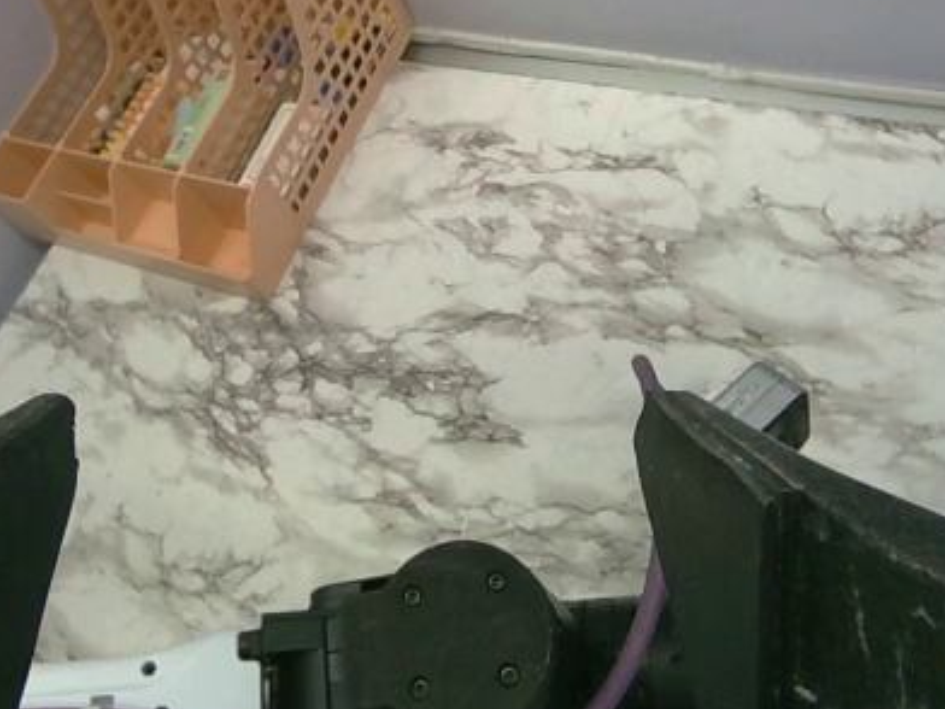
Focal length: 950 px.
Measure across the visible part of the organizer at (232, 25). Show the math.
True span ≈ 36.3 cm
Opposite edges: (53, 30), (405, 41)
Apparent span = √((405 − 53)² + (41 − 30)²) = 352 px
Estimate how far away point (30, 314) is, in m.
0.930
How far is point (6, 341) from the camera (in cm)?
92.4
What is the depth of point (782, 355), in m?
0.651
